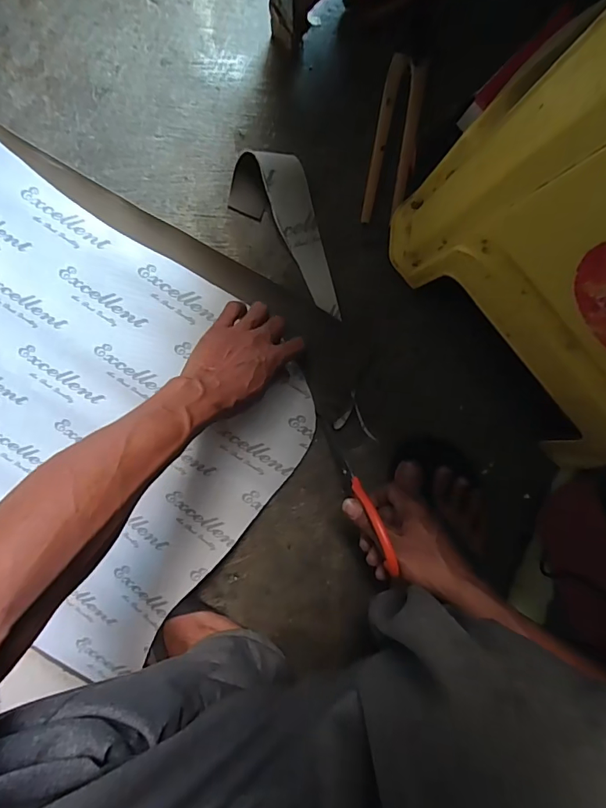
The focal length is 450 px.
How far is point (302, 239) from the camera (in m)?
0.491
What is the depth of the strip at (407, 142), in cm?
50.2
